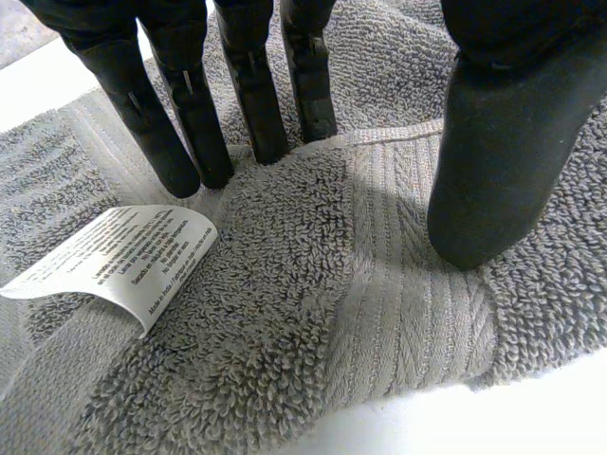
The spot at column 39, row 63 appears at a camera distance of 425 millimeters.
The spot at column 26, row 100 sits 373 millimeters from the camera.
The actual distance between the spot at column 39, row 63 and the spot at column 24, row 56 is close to 49 millimeters.
